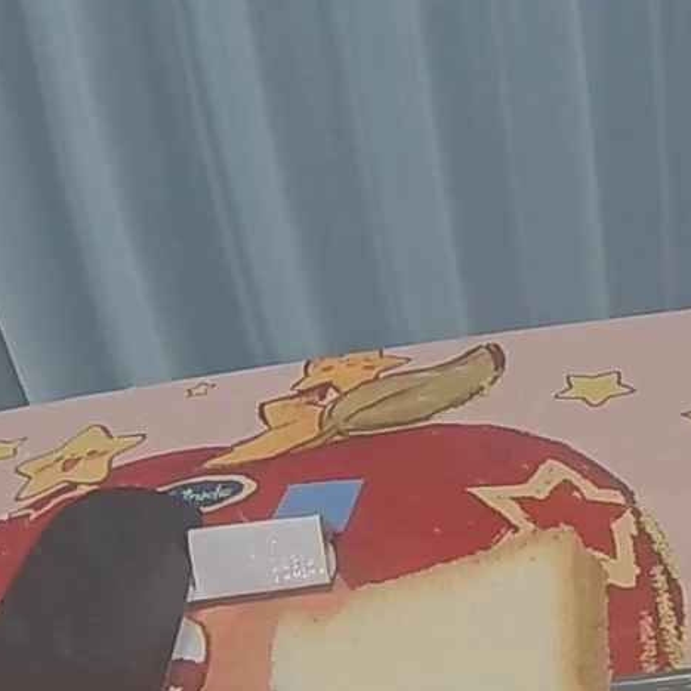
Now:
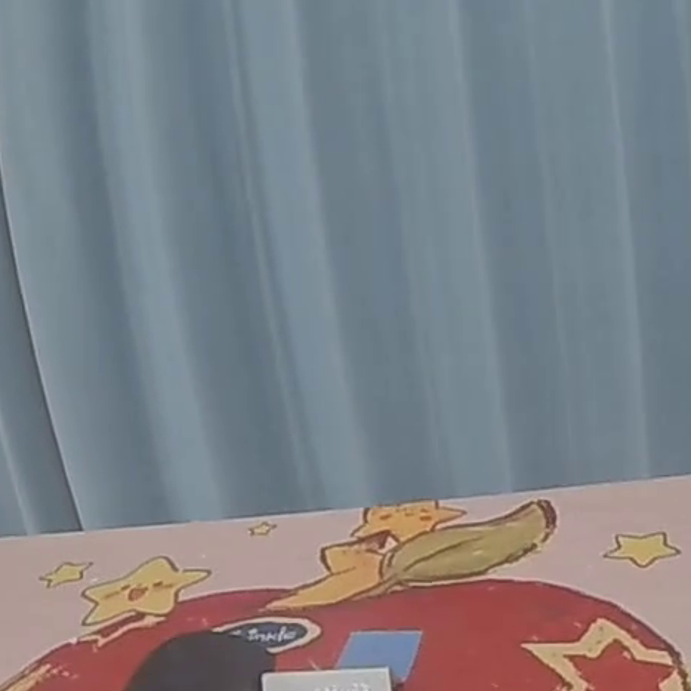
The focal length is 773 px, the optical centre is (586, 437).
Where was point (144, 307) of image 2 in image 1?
[78, 178]
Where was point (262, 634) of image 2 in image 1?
[196, 493]
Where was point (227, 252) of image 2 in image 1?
[161, 114]
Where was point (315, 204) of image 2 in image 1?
[251, 57]
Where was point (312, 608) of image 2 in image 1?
[249, 464]
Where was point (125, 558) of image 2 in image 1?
[59, 430]
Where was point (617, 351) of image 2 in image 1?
[574, 200]
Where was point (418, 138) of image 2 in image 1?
out of view
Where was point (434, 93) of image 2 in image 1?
out of view
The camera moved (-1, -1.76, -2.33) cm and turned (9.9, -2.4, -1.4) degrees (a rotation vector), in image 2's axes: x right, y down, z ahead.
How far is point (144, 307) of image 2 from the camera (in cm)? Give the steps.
Match in image 1: (78, 178)
Lens distortion: too large to triangulate
Depth by eye ~ 95.4 cm
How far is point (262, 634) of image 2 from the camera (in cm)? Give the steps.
Match in image 1: (196, 493)
Lens distortion: too large to triangulate
Depth by eye ~ 38.1 cm
